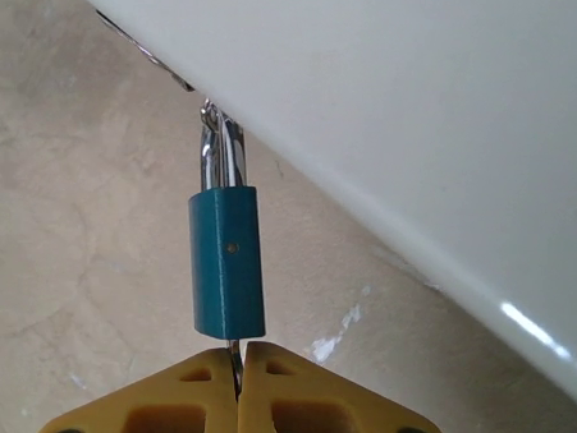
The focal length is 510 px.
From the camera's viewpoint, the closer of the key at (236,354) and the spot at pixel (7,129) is the key at (236,354).
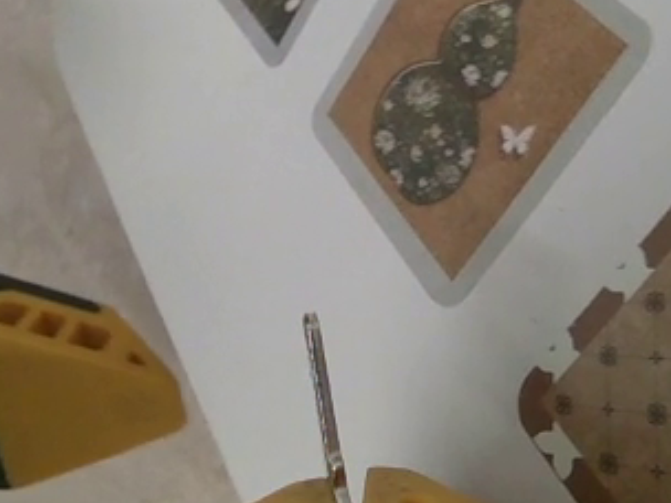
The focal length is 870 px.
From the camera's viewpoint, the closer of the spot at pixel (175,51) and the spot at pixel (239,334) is the spot at pixel (239,334).
